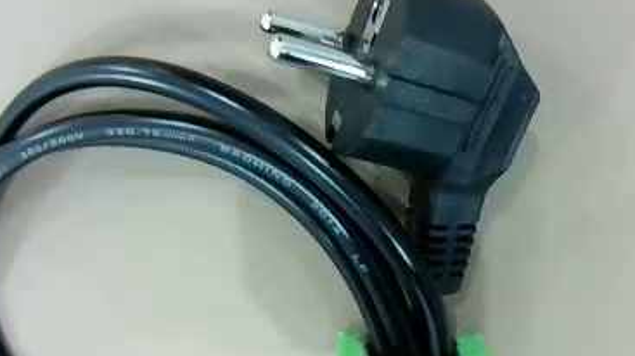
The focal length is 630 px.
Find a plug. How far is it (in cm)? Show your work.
Position in the image: (433, 97)
Edges: (353, 158), (516, 50)
Span in pixels = sqrt((516 - 353)**2 + (158 - 50)**2) = 196 px
True span ~ 3.6 cm
Distance = focal length * true span / span in pixels = 630 * 3.6 / 196 = 11.6 cm
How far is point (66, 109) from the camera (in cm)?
13.9
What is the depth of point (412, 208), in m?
0.133
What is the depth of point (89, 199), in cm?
14.9
